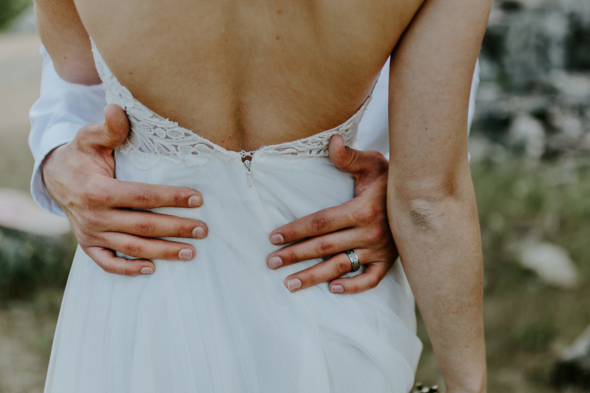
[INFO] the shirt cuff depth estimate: 841 mm
